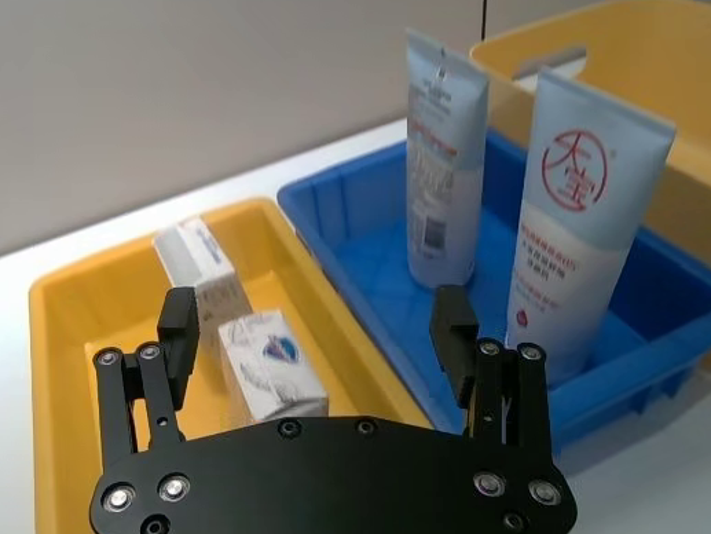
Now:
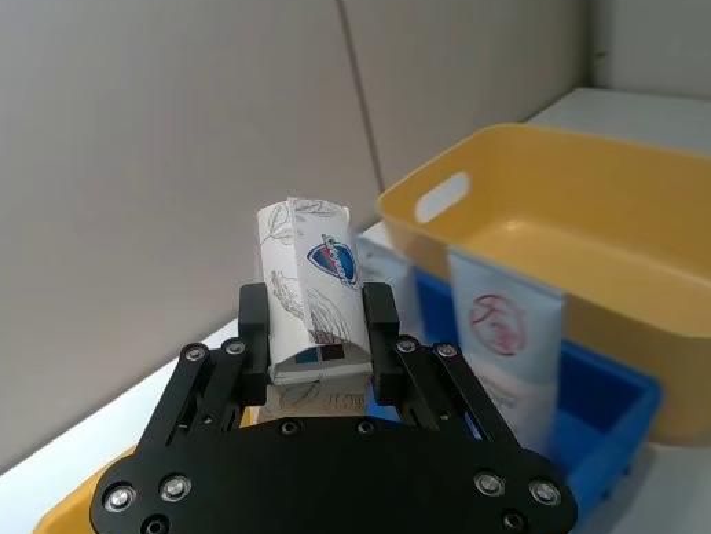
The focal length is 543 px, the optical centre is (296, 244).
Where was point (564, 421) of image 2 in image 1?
[617, 329]
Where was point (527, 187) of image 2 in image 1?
[657, 79]
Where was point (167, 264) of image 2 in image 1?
[230, 80]
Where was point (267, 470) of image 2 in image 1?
on the gripper
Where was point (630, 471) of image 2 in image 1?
[678, 394]
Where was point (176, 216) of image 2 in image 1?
[250, 27]
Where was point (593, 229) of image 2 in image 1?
out of view
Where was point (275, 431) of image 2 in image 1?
on the gripper
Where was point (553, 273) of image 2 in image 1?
hidden
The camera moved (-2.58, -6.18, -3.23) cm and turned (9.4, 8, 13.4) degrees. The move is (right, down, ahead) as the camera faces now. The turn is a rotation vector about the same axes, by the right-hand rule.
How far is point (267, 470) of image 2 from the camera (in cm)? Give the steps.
In image 1: it moves with the camera, so can't triangulate
Depth by eye ≈ 10.9 cm
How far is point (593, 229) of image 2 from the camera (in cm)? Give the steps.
In image 1: out of view, so can't triangulate
Depth by eye ≈ 50.1 cm
